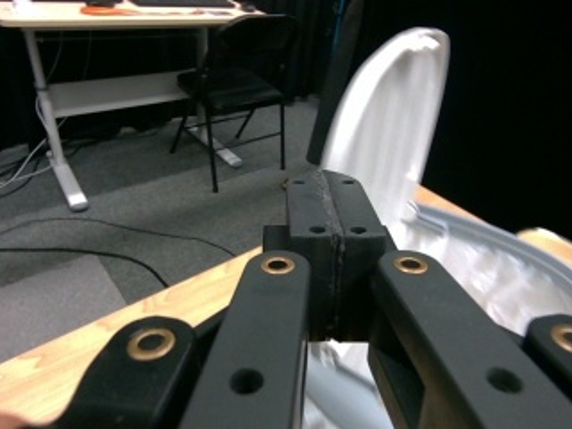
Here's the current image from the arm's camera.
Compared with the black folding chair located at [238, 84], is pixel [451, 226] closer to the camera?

yes

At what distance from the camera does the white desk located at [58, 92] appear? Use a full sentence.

The white desk located at [58, 92] is at a depth of 1.72 m.

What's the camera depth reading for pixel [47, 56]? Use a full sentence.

Along the camera's viewing axis, pixel [47, 56] is 1.72 m out.

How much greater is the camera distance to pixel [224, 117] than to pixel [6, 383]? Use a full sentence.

The distance from the camera to pixel [224, 117] exceeds that to pixel [6, 383] by 2.10 m.

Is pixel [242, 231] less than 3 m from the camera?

yes

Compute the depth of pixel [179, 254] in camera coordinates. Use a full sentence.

Looking through the camera, pixel [179, 254] is about 1.51 m away.

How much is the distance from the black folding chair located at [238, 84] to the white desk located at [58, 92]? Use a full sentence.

The real-world distance between the black folding chair located at [238, 84] and the white desk located at [58, 92] is approximately 0.80 m.

